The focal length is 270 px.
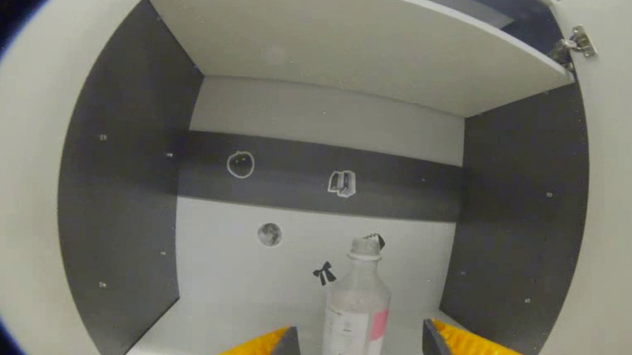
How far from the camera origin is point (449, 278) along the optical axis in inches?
16.96

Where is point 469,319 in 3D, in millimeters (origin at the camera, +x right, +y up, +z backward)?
(258, -278, -339)

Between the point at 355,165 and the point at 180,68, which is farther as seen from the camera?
the point at 355,165

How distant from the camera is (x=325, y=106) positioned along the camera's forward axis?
43.3 centimetres

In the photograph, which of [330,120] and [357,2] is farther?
[330,120]

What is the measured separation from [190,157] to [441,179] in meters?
0.443

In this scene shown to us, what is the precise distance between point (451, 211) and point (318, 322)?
0.338 m

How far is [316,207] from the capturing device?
0.424m

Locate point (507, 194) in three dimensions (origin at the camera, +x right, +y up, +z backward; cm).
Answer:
(28.8, -2.4, -32.6)

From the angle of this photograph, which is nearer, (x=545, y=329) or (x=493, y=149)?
(x=545, y=329)

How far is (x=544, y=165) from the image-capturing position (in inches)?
10.16

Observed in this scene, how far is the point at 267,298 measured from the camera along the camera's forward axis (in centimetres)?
41.0

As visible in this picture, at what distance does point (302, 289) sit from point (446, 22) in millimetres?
478

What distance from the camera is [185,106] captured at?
375mm

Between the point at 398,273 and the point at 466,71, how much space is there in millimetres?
396

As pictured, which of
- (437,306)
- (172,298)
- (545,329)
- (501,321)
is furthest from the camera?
(437,306)

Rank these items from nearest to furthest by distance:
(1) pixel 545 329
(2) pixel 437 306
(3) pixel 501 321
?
1. (1) pixel 545 329
2. (3) pixel 501 321
3. (2) pixel 437 306

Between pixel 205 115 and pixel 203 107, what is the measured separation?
0.017 metres

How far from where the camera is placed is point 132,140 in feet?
0.810

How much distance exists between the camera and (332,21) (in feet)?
0.796

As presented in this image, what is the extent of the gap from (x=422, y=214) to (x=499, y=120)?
0.781 ft

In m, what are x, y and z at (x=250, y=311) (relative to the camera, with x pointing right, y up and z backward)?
(-0.124, -0.263, -0.406)

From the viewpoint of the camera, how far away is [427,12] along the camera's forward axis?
19.5cm
